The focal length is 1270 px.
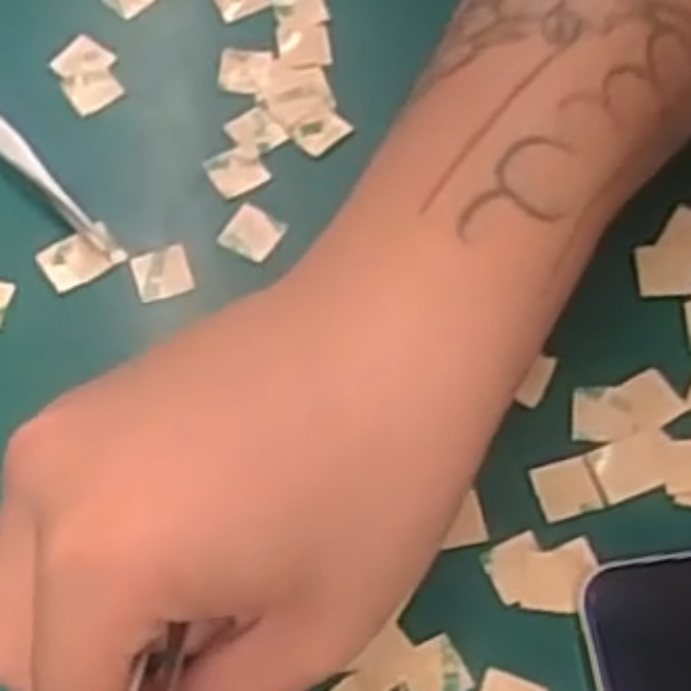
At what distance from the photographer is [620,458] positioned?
336 mm

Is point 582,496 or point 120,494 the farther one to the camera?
point 582,496

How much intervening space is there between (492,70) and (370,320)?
0.235 ft

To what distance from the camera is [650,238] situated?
1.214 ft

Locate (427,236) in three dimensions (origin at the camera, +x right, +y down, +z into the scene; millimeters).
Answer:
(16, -22, 264)

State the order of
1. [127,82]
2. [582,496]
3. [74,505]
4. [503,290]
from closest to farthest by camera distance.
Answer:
[74,505] → [503,290] → [582,496] → [127,82]

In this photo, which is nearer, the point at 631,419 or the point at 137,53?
the point at 631,419

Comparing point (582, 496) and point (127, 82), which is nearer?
point (582, 496)

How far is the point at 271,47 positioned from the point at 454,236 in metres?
0.157

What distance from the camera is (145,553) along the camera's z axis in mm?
225

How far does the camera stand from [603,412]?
0.344m

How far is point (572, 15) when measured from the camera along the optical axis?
297 mm

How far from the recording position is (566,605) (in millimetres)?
317

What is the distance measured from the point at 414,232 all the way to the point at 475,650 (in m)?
0.109

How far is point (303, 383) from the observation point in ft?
0.807

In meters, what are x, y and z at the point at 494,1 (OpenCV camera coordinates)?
(0.034, -0.078, 0.309)

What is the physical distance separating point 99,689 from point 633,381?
6.95 inches

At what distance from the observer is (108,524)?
225 millimetres

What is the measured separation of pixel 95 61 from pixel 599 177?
17.9cm

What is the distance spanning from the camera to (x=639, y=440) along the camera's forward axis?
33.9 centimetres

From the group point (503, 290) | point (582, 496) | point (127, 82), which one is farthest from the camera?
point (127, 82)

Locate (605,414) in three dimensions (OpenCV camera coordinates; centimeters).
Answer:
(6.9, 1.9, 34.3)

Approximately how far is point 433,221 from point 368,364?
3.6 centimetres
